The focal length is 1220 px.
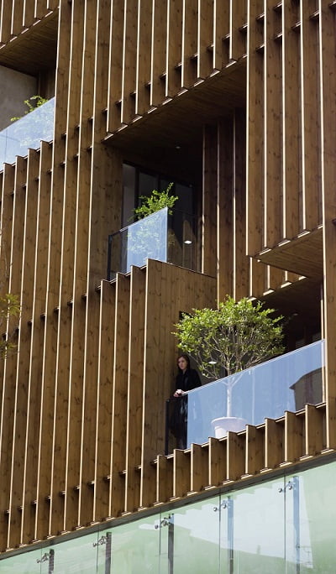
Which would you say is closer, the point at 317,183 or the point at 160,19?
the point at 317,183

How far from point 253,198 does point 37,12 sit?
1129 cm

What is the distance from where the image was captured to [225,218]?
23875 mm

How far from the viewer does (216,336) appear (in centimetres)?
2183

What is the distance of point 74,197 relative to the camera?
2562cm

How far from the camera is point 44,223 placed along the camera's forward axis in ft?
85.1

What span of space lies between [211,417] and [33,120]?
10321 millimetres

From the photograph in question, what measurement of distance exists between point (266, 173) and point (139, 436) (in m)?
5.28

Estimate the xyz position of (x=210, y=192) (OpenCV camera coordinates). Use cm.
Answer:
(84, -188, 2436)

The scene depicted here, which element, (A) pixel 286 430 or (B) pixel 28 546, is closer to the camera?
(A) pixel 286 430

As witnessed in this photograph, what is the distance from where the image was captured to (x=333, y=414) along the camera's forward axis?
1791 cm

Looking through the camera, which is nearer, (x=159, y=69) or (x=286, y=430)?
(x=286, y=430)

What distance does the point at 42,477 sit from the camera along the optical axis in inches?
935

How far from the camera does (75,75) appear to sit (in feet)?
86.9

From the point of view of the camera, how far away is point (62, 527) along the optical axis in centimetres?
2297

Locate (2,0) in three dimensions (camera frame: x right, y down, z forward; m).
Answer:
(-4.23, -7.34, 31.33)

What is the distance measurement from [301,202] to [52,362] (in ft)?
23.4

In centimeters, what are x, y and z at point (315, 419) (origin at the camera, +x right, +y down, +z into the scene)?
(219, 196, 1816)

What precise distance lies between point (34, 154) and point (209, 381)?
7877 mm

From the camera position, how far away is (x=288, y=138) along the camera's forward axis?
20.2m

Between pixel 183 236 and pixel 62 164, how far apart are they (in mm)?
3892
